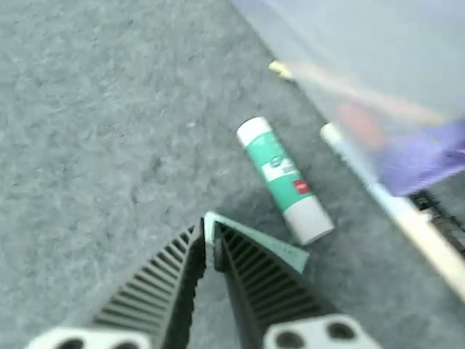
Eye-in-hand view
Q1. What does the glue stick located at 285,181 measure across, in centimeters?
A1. Approx. 2.0 centimeters.

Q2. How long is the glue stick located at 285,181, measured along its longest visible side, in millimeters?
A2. Approx. 81 millimeters.

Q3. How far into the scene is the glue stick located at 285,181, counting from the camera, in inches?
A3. Approx. 7.3 inches.

